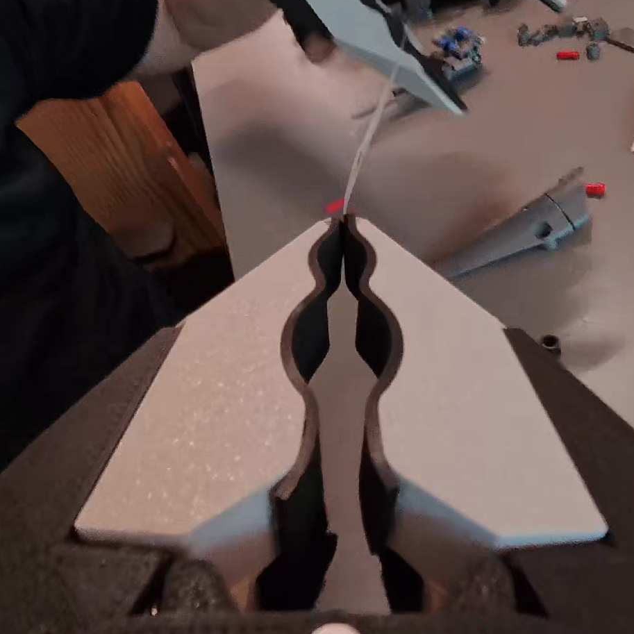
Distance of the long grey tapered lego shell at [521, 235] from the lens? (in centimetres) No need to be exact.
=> 26
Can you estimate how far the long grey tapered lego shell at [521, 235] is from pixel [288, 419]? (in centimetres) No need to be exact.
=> 21
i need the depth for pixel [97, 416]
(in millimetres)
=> 81
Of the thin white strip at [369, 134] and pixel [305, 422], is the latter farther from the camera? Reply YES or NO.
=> NO
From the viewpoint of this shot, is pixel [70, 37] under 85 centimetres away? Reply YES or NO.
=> YES
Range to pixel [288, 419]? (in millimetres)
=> 79
